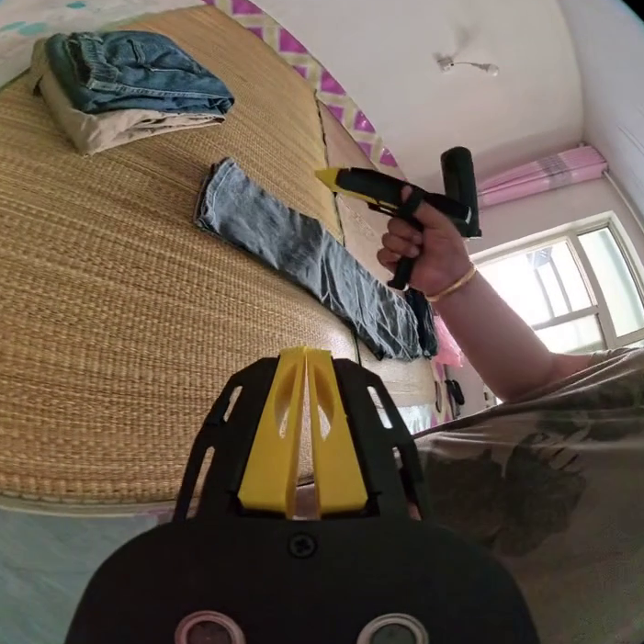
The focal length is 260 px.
Along the camera's viewing axis, the spot at (433, 343) is 134.8 cm out.
Looking at the spot at (124, 290) and the spot at (514, 196), the camera sits closer to the spot at (124, 290).
From the viewpoint of this photo, the spot at (294, 208) is 65.8 cm away.
